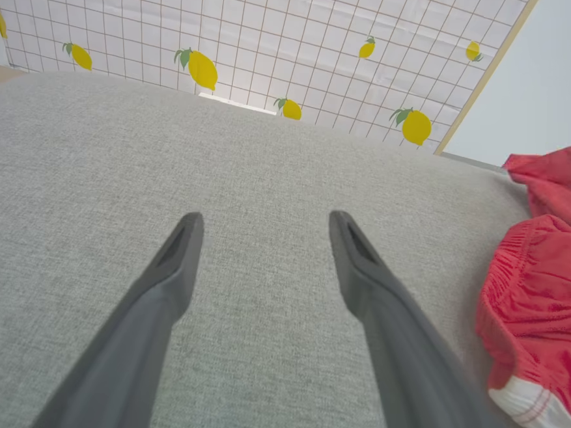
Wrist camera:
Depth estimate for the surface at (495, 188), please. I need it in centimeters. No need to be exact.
36 centimeters

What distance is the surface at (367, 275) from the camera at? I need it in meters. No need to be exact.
0.08 meters

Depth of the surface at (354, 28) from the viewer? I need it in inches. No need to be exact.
29 inches

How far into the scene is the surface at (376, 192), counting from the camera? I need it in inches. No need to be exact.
11 inches

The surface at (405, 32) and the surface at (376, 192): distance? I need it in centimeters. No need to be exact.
63 centimeters

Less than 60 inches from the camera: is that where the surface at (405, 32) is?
yep

